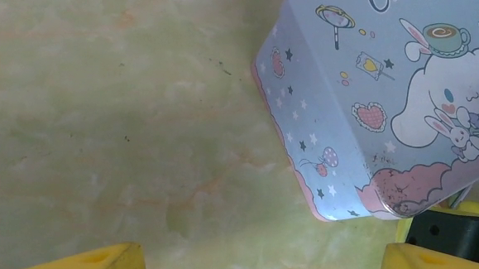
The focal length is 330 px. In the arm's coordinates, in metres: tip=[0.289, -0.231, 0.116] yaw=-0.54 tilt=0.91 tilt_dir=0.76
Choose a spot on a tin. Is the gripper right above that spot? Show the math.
Tin: pixel (391, 79)
Where the gripper would land: (205, 247)
Offset right in the image ≈ 0.078 m
Offset up in the image ≈ 0.082 m
Image right, in the arm's axes = (cos(yaw), sin(yaw)) = (cos(-0.54), sin(-0.54)) = (0.858, -0.514)
Image up, in the arm's axes = (-sin(yaw), cos(yaw)) = (0.514, 0.858)
Move = offset right · image right + offset up · image up = 0.078 · (0.858, -0.514) + 0.082 · (0.514, 0.858) = (0.109, 0.030) m
Goal = tip + move = (0.289, -0.231) + (0.109, 0.030) = (0.398, -0.201) m
Distance to move = √(0.109² + 0.030²) = 0.113 m
Lined up (within 0.02 m)? 0.113 ≥ 0.02, so no
